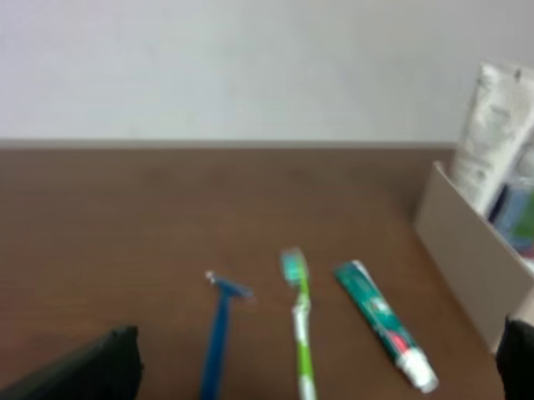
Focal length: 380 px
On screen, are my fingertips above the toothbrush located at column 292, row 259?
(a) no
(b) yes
a
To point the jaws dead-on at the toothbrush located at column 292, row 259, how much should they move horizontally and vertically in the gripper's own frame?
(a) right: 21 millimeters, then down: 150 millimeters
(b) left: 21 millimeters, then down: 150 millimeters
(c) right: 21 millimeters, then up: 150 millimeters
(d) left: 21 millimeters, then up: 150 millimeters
b
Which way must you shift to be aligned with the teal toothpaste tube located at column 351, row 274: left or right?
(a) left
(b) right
b
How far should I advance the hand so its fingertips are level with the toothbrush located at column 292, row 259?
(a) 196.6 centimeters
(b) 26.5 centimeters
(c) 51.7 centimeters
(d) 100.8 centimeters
b
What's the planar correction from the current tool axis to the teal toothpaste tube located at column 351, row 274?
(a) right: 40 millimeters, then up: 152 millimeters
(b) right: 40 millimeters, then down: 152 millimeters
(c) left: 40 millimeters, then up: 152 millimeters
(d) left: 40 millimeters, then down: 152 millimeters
b
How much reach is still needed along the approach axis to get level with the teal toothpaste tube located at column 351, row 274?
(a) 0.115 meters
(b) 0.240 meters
b
